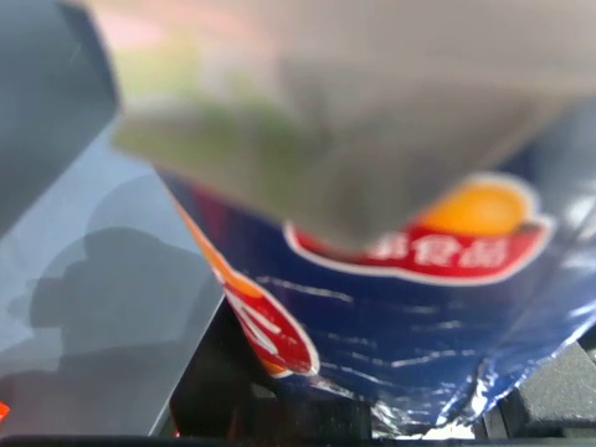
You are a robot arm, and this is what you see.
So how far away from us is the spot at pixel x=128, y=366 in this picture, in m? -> approximately 0.210 metres
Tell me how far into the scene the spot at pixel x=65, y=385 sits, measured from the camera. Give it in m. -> approximately 0.202 metres
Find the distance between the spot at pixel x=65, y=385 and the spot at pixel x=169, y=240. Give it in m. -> approximately 0.089 metres
